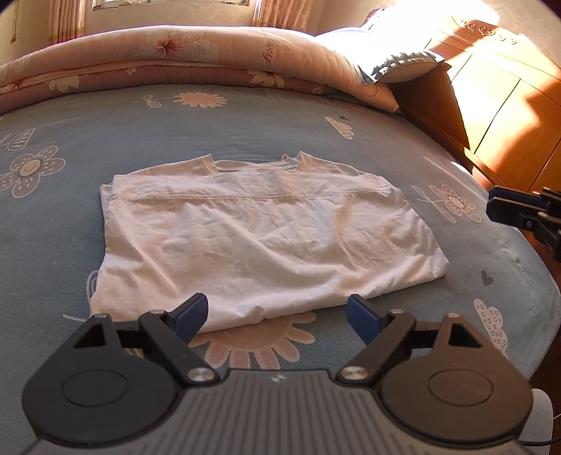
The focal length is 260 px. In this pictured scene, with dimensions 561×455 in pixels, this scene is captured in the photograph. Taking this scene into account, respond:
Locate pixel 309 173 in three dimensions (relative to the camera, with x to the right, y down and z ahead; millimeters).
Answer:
(56, -111, 447)

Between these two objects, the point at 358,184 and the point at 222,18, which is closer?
the point at 358,184

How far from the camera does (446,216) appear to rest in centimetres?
47.9

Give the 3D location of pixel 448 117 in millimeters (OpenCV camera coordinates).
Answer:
(685, -479, 800)

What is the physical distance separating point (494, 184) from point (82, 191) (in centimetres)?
110.0

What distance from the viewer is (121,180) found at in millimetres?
319

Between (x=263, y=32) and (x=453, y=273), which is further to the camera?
(x=263, y=32)

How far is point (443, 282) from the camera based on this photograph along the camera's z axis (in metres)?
0.336

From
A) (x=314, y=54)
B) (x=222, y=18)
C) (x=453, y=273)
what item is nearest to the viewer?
(x=453, y=273)

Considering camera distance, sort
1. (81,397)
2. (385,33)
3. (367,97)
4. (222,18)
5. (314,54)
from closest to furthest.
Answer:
(81,397) → (314,54) → (367,97) → (385,33) → (222,18)

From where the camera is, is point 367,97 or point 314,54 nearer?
point 314,54

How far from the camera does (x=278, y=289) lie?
0.275m

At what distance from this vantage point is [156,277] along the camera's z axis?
0.246 metres

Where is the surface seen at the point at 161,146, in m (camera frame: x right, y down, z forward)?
(-0.211, -0.164, 0.422)

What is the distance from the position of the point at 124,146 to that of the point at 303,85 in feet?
2.313

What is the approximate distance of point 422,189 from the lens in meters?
0.531

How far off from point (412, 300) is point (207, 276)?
10.02 inches

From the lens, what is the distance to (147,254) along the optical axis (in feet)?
0.843

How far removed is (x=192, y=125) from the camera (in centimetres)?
50.1

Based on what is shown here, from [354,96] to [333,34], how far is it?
1.660ft

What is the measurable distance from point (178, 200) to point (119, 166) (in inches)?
5.76

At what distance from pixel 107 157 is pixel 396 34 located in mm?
1498

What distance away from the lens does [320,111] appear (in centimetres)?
73.3
